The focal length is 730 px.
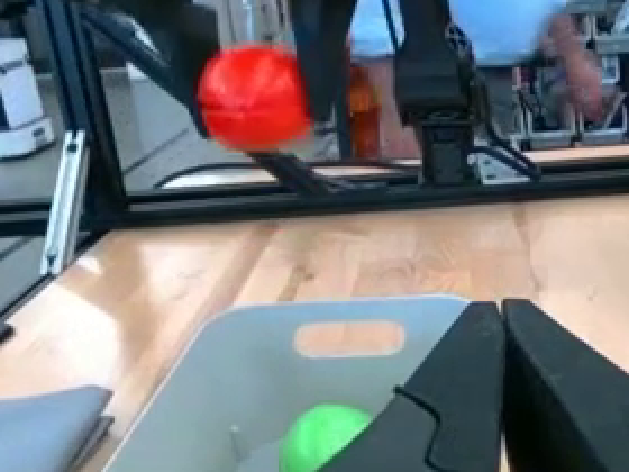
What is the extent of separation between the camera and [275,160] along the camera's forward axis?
0.754 m

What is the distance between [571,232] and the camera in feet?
2.062

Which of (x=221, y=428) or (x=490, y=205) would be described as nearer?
(x=221, y=428)

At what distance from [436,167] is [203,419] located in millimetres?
437

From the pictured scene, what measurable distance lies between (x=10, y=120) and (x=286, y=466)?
4116 mm

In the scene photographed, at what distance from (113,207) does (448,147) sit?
1.152 feet

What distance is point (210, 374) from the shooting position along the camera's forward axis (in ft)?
1.225

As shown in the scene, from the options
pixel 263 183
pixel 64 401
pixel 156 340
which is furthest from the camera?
pixel 263 183

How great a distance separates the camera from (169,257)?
2.301 ft

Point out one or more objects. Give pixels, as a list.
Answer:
- table [598, 333]

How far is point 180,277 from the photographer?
0.650 meters

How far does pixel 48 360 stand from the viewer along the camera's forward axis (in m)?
0.541

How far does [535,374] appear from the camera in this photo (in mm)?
78

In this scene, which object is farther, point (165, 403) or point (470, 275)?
point (470, 275)

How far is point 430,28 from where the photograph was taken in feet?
2.127

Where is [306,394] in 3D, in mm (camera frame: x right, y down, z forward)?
(-3, 86, 405)

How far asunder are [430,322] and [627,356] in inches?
5.99

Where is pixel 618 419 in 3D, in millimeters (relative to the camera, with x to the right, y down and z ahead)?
(28, 17, 65)
